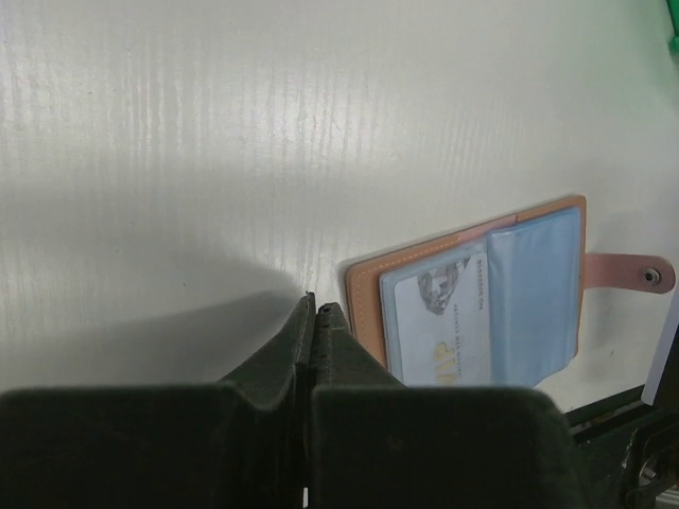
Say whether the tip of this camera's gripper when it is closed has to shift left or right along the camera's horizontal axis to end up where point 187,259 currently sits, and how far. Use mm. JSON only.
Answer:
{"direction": "left", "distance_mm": 44}

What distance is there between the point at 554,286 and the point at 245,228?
6.97 inches

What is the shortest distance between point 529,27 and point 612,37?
0.234 ft

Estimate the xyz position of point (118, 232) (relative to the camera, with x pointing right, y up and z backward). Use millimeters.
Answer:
(-67, 8, -124)

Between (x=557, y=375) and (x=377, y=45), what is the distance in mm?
225

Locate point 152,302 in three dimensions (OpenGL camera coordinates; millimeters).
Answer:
(-61, -14, -132)

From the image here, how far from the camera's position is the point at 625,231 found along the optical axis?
272 mm

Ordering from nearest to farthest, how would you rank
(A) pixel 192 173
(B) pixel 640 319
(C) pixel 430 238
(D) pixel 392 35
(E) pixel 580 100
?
(A) pixel 192 173 < (D) pixel 392 35 < (C) pixel 430 238 < (E) pixel 580 100 < (B) pixel 640 319

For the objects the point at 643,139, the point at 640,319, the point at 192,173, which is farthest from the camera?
the point at 640,319

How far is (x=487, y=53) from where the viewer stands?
18.3 cm

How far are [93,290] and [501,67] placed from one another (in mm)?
188

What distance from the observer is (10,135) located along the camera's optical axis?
0.107 metres

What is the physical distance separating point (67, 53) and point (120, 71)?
1.3 centimetres

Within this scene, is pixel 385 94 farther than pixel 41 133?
Yes

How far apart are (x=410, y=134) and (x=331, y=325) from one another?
0.308ft

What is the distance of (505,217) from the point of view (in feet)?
0.668

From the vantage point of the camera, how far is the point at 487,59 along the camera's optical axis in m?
0.184

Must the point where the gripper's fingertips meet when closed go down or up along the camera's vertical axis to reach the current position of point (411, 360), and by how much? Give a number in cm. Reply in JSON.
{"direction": "down", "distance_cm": 2.6}

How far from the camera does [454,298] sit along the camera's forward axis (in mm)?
188

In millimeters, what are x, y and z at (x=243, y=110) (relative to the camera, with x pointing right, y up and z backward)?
(-32, 49, -135)

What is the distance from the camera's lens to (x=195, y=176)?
132mm

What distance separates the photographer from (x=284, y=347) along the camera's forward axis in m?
0.098

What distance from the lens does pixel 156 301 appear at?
0.435 ft

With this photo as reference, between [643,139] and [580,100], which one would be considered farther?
[643,139]

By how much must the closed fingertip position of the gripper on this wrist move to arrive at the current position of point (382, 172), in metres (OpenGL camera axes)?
(0.022, 0.054, -0.018)

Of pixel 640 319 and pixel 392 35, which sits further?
pixel 640 319

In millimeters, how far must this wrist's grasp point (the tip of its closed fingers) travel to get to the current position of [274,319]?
20
